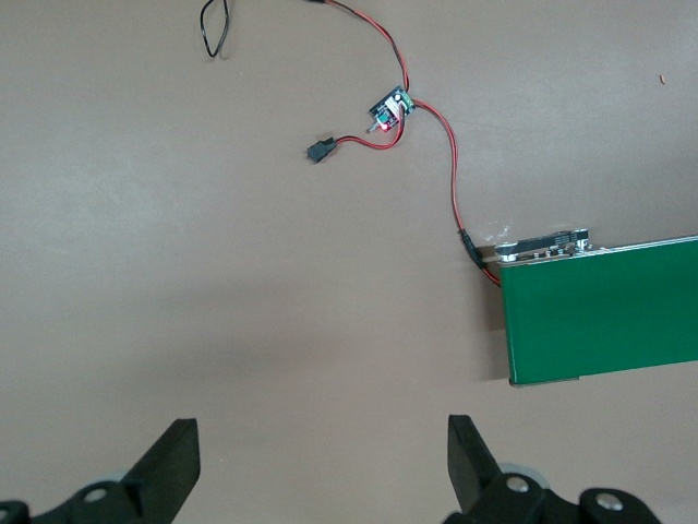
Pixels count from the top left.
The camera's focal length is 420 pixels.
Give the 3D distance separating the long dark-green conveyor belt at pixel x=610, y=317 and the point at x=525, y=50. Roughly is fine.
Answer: 0.34m
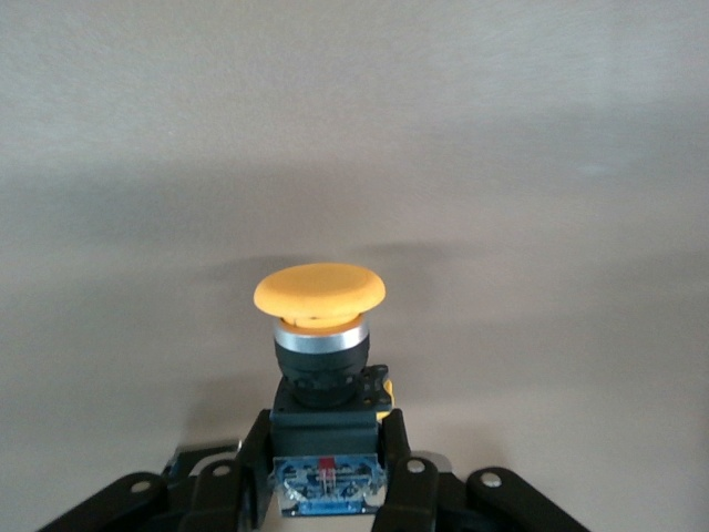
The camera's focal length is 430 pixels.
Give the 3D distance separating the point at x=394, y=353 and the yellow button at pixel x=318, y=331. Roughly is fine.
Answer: 0.09m
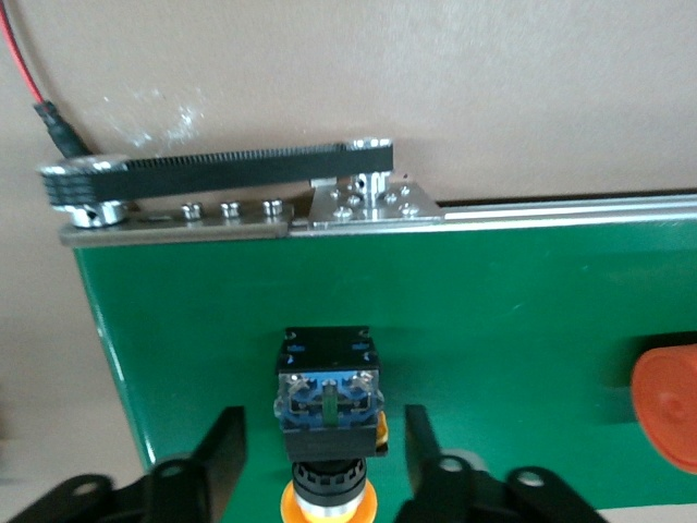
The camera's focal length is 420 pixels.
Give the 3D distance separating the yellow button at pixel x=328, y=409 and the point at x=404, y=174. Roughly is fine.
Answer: 0.12m
